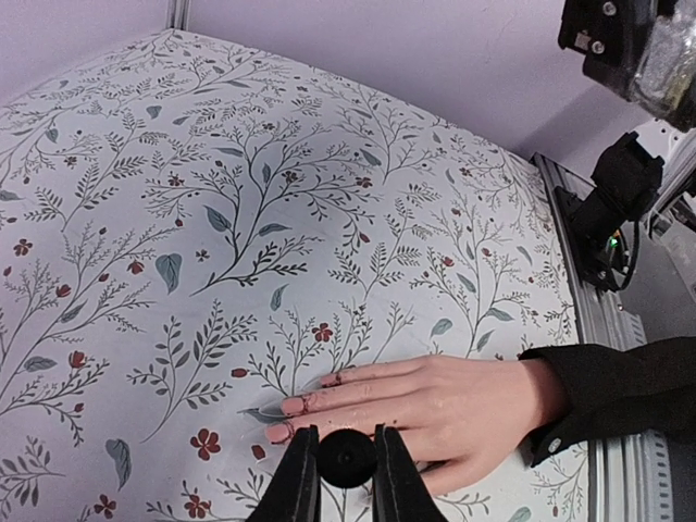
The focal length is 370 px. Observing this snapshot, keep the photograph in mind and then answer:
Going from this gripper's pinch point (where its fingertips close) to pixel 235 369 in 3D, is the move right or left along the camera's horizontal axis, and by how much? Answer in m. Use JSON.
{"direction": "left", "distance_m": 0.066}

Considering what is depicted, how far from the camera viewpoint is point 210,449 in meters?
0.172

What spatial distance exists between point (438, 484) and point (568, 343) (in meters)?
0.210

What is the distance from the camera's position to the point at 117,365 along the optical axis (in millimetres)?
183

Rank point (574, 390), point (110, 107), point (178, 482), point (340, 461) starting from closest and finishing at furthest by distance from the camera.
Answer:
point (340, 461) < point (178, 482) < point (574, 390) < point (110, 107)

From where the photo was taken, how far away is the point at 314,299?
25.7 cm

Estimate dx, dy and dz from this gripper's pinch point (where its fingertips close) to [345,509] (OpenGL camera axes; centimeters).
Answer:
(0.0, -8.6, -7.5)

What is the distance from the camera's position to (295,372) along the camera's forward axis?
218mm

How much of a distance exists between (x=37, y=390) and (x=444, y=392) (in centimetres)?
23.9

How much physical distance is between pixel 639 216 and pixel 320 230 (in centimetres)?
38.2

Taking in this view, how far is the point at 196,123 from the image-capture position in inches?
14.04

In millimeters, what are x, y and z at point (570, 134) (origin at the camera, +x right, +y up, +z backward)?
(411, 221, -565)

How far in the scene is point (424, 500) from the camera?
59mm

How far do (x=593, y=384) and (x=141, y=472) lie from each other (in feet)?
0.903

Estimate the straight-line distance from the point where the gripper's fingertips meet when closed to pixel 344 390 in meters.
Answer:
0.106

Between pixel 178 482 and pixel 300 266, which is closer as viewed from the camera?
pixel 178 482

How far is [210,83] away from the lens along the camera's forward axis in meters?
0.425

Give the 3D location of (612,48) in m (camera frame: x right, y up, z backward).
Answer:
(0.126, 0.097, -0.123)

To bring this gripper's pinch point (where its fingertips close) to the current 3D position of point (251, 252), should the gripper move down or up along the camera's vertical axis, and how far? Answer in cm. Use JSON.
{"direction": "up", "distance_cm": 5.4}

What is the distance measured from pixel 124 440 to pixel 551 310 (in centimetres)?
36.7

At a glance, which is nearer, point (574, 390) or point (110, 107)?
point (574, 390)

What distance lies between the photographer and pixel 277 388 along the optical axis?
8.17 inches

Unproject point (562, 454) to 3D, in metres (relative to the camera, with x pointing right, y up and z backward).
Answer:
(0.168, -0.153, -0.223)

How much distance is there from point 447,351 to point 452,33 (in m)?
0.497

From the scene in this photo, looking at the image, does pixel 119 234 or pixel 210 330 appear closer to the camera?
pixel 210 330

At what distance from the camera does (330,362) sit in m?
0.229

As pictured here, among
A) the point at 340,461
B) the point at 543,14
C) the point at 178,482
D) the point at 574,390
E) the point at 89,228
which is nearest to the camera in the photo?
the point at 340,461
